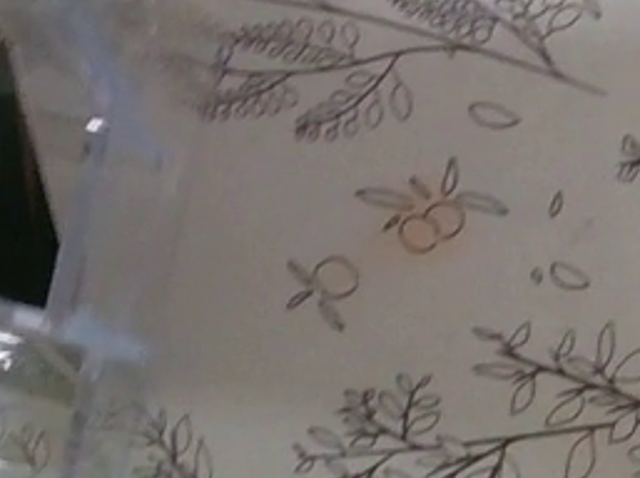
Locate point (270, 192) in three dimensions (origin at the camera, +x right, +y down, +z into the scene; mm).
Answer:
(-7, -7, 135)

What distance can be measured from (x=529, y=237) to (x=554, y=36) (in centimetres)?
2.8

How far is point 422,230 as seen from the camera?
13.5 centimetres

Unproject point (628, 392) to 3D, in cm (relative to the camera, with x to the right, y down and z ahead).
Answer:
(4.0, 2.0, 13.5)

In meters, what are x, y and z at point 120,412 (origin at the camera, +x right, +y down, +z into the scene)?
(-0.028, 0.024, 0.136)

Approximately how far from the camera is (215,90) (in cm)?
13.5

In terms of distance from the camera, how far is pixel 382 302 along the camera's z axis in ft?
0.443

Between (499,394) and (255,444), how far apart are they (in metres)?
0.033

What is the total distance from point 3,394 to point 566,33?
9.3cm

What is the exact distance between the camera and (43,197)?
0.128m

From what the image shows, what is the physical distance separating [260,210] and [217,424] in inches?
1.17

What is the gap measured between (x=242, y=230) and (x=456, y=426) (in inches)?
1.53

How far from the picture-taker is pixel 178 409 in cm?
13.5

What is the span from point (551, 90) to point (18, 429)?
0.087m

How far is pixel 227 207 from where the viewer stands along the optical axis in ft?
0.443

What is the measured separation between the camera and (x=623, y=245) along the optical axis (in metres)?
0.135

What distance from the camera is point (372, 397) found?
135mm

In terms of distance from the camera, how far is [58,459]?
5.34 inches
